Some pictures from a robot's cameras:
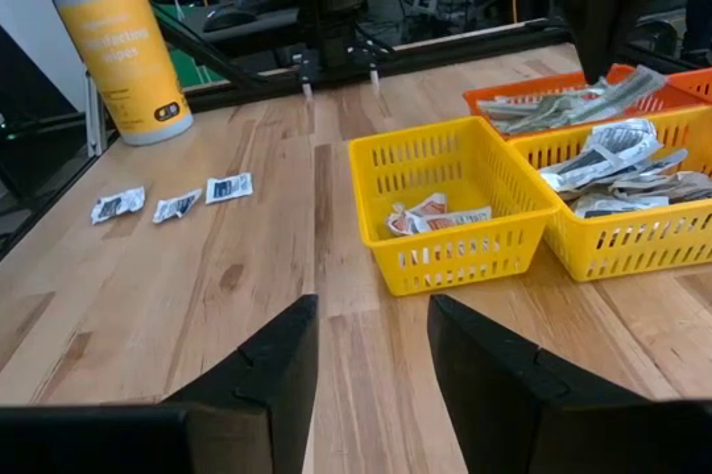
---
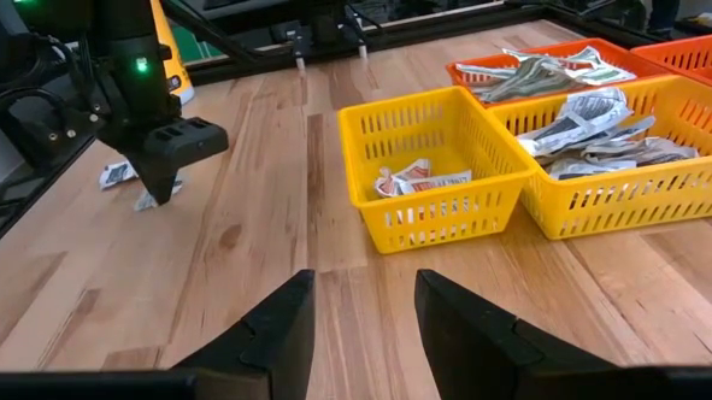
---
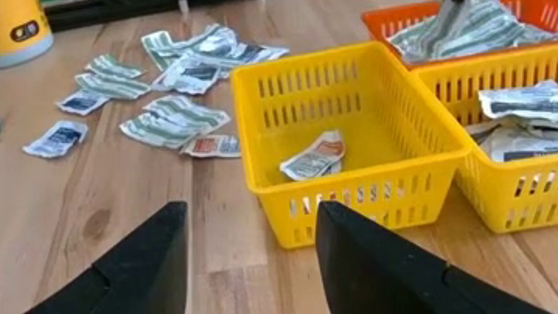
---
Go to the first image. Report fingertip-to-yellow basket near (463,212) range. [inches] roughly 9.6 inches
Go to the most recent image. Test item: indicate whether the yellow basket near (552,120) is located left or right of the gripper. Right, I think.
